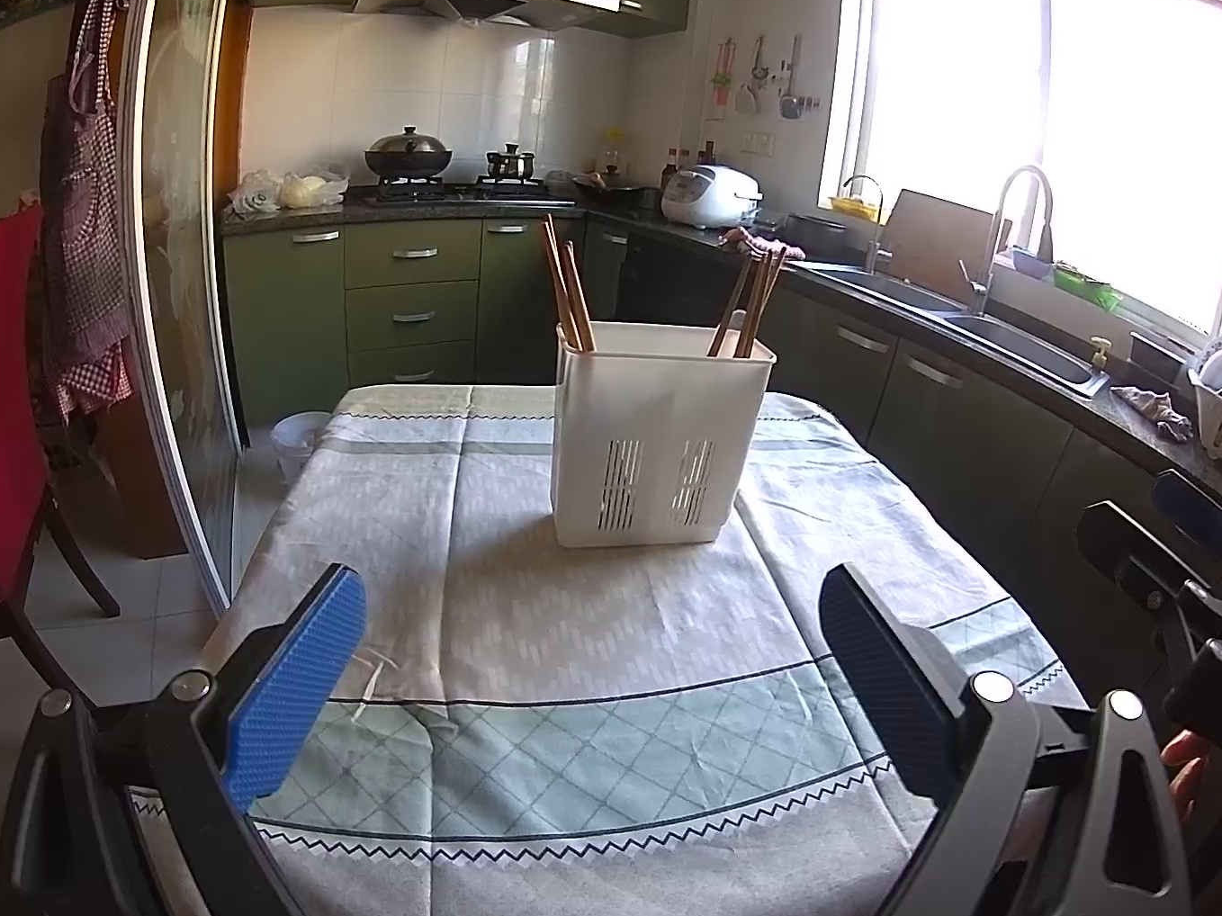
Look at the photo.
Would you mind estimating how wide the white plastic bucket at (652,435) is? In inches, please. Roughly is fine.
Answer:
5 in
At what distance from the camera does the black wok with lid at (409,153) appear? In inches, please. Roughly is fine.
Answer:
65 in
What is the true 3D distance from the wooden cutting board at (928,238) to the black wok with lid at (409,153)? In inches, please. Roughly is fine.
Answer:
65 in
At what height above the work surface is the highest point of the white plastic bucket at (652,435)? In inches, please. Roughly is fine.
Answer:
6 in
